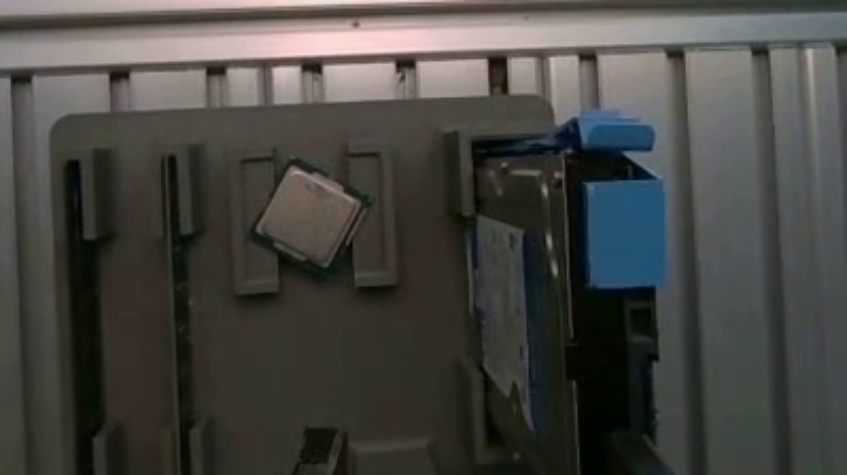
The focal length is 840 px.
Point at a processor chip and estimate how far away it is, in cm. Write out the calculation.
Pixel: (310, 219)
Edges: (289, 257), (332, 179)
Size in pixels = √((332 - 289)² + (257 - 179)²) = 89 px
Actual size ≈ 3.5 cm
Distance = focal length × actual size / size in pixels = 840 × 3.5 / 89 = 33.0 cm
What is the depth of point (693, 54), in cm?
37.2
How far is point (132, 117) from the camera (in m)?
0.342
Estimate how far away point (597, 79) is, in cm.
36.8
